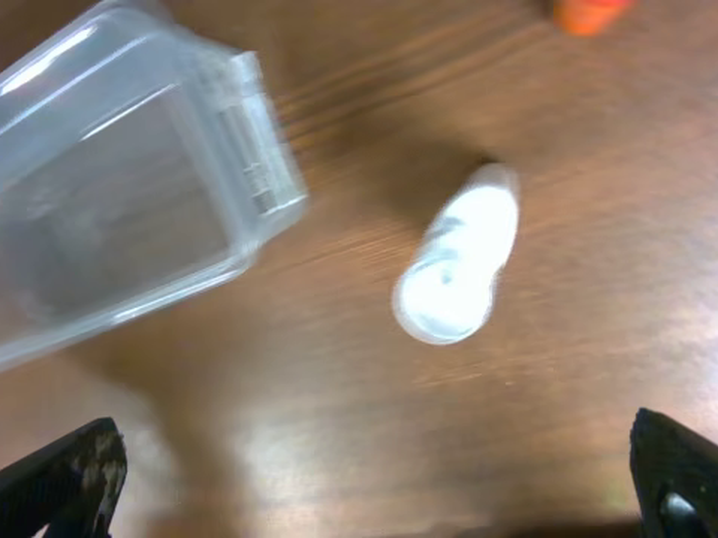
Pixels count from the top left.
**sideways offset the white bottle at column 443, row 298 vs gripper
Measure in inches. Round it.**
1 in to the right or so.

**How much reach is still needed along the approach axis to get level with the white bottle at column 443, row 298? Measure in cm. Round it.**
7 cm forward.

